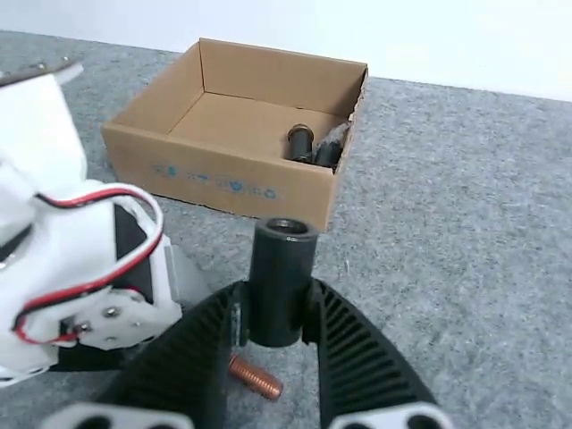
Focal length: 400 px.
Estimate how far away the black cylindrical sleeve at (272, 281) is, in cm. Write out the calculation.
Physical size ≈ 1.9 cm
Edge pixels: (249, 278), (309, 287)
Apparent size = √((309 − 249)² + (287 − 278)²) = 61 px
Distance = focal length × physical size / apparent size = 400 × 1.9 / 61 = 12.5 cm
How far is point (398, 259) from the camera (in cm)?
25.0
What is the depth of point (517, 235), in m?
0.269
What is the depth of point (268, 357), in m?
0.203
